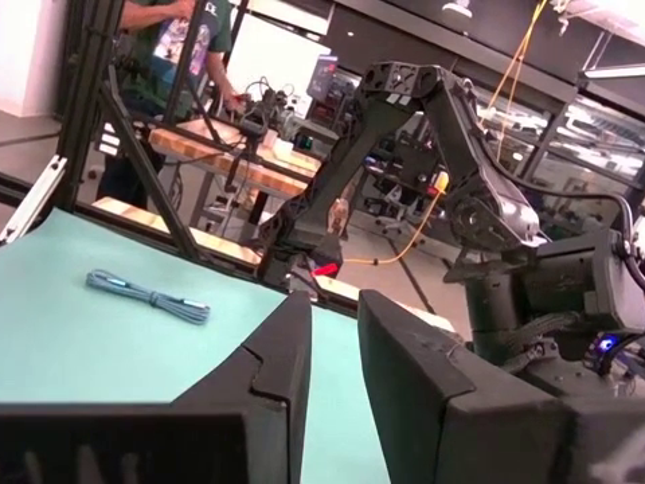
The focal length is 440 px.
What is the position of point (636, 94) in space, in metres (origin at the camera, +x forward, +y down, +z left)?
(4.495, -1.487, -3.167)

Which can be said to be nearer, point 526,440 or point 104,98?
point 526,440

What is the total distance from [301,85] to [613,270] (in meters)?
3.605

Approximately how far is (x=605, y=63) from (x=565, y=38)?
44.3 centimetres

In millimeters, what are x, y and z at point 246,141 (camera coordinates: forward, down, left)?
(1778, -412, 313)

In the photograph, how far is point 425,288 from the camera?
3649 mm

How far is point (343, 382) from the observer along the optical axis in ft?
1.878

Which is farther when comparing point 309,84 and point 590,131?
point 590,131

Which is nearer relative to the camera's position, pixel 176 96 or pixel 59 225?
pixel 59 225

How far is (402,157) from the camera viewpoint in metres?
3.982

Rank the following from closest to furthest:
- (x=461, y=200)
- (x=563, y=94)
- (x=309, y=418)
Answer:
(x=461, y=200) → (x=309, y=418) → (x=563, y=94)

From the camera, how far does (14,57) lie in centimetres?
332.5

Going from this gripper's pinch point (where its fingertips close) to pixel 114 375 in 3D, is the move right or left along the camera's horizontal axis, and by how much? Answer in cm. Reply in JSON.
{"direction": "left", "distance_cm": 21.4}

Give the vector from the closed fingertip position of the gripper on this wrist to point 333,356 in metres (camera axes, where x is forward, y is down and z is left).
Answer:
(0.509, 0.145, -0.010)

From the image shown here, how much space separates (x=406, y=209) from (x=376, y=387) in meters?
4.316

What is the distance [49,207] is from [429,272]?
12.271 feet

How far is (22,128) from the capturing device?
3.377m

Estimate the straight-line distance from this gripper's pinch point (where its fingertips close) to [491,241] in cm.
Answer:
30.6

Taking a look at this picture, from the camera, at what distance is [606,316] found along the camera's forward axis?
0.310 meters

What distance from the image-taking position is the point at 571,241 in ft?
1.148

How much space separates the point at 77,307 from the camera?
0.499 m

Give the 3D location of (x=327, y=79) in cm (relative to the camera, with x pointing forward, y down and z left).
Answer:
(362.8, -135.2, -3.7)

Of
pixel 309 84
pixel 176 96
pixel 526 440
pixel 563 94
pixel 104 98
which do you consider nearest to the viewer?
pixel 526 440

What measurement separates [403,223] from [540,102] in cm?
184.7

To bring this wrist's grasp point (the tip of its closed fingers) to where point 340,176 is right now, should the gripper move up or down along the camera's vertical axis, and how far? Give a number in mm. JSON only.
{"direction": "up", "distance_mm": 112}

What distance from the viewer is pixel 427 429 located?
0.218ft

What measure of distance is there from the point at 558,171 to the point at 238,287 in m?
4.903
